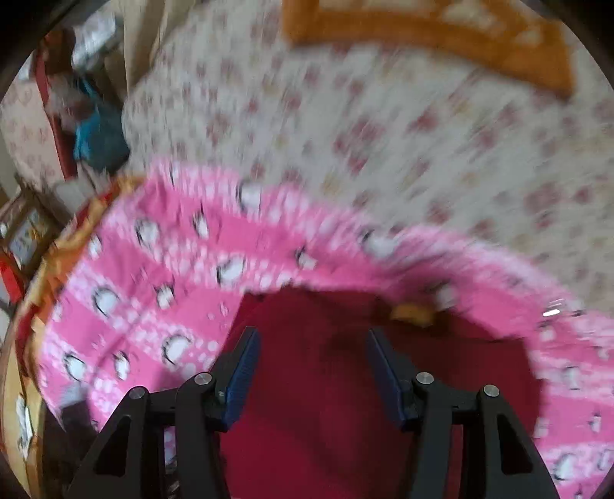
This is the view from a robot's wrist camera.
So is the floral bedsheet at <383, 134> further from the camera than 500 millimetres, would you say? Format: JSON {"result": false}
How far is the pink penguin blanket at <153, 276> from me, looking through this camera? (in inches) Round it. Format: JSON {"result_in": 13}
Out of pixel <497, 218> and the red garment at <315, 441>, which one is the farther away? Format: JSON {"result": "pixel <497, 218>"}
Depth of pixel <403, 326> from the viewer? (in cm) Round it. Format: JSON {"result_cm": 25}
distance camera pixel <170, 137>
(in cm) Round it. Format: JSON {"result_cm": 37}
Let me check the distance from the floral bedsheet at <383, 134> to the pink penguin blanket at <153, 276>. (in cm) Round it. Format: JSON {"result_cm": 39}
